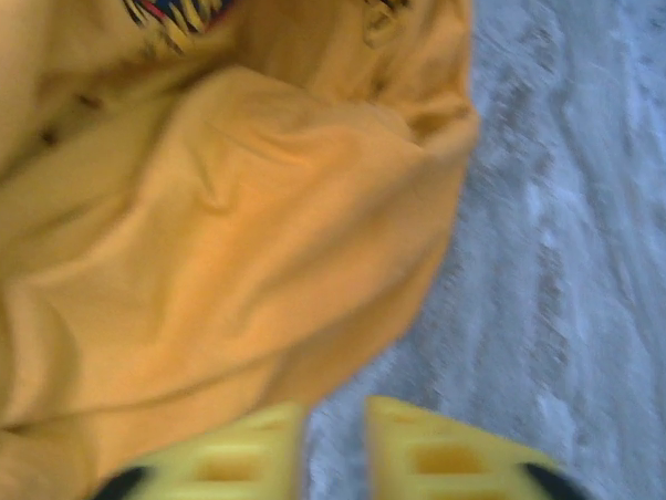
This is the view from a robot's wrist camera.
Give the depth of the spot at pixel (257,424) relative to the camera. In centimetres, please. 7.9 centimetres
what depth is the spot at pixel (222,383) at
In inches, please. 7.8 inches
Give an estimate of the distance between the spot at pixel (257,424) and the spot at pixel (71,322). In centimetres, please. 13.3 centimetres
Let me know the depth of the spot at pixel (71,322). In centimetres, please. 17.4 centimetres
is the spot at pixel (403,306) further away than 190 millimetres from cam Yes
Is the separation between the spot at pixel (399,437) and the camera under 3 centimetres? No
